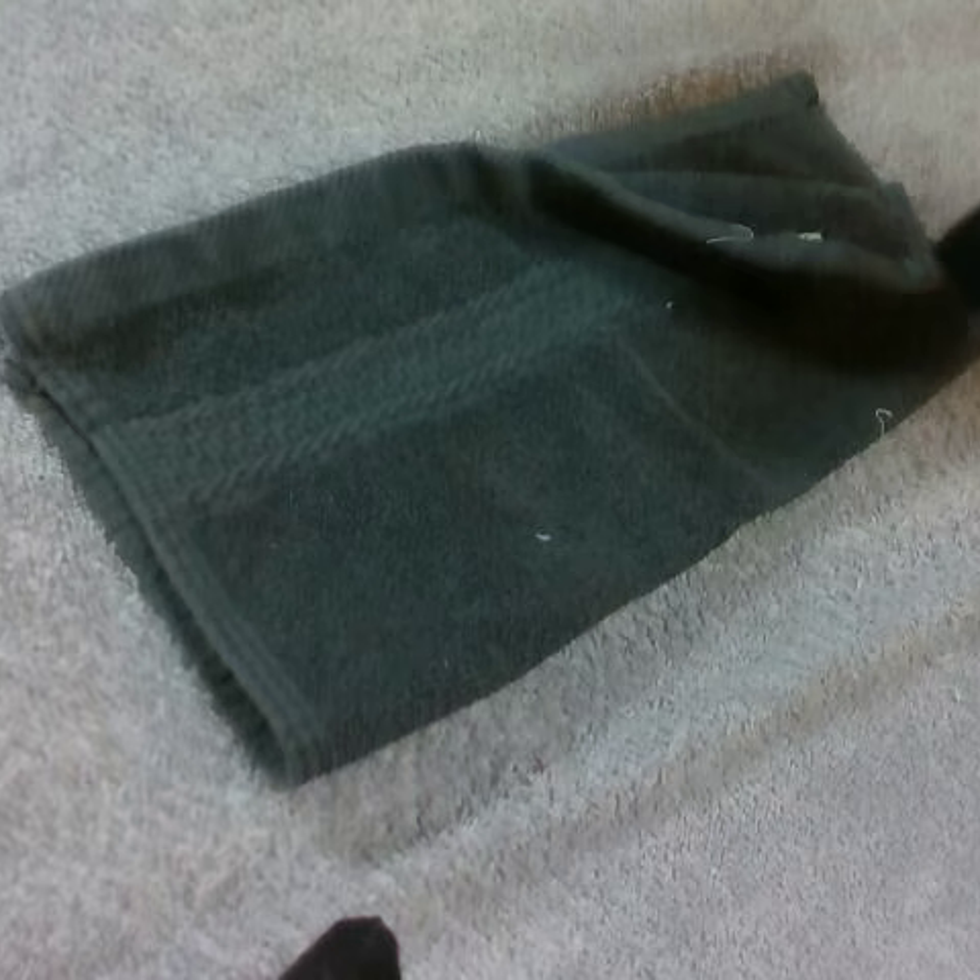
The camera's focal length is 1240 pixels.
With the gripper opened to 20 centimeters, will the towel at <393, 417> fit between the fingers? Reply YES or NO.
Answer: YES
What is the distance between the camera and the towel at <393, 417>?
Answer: Approximately 31.3 centimeters
